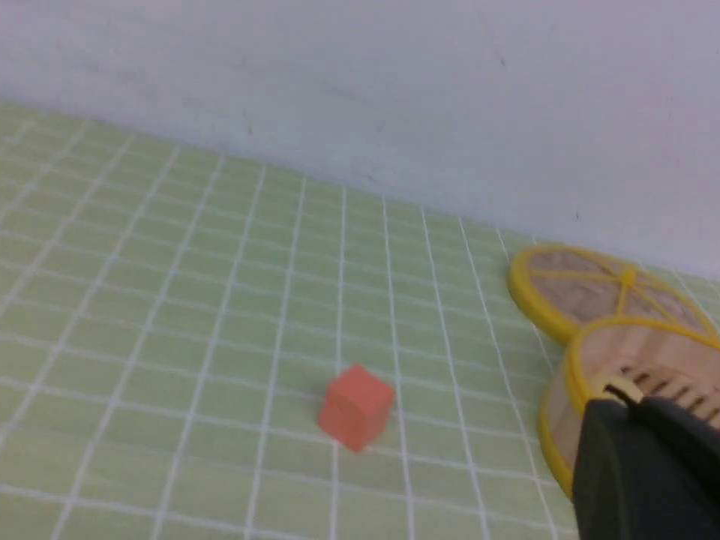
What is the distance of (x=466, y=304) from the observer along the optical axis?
590 mm

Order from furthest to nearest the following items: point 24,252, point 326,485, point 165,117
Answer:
point 165,117 → point 24,252 → point 326,485

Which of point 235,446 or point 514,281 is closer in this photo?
point 235,446

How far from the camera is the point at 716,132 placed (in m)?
0.706

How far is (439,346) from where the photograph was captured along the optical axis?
52.4 cm

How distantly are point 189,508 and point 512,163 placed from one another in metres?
0.510

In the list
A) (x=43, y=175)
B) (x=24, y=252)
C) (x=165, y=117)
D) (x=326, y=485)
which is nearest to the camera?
(x=326, y=485)

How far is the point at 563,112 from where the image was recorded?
0.692m

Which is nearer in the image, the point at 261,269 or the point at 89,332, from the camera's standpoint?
the point at 89,332

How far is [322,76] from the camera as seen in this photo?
2.201ft

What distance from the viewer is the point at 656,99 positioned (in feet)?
2.253

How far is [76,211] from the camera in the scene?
0.546 meters

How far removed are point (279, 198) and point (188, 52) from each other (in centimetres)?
16.3

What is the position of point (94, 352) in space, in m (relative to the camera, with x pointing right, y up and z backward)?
(-0.162, -0.050, -0.416)

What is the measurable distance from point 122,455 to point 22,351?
98 mm

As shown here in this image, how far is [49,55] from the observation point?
65.8 cm

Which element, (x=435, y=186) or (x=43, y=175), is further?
(x=435, y=186)

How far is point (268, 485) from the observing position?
14.37 inches

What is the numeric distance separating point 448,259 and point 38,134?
0.404m

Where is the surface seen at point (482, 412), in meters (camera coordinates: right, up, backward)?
(0.085, -0.099, -0.467)

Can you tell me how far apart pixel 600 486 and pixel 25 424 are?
13.18 inches

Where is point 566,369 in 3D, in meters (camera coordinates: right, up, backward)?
(0.142, -0.068, -0.463)

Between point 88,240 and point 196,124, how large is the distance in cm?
22.3
